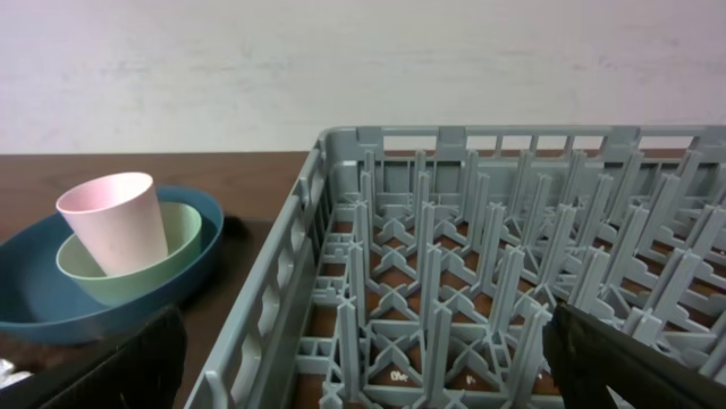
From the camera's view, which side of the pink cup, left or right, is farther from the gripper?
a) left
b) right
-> a
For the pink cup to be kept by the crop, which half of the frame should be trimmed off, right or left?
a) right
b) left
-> a
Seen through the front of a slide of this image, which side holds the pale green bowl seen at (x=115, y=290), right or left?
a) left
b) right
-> a
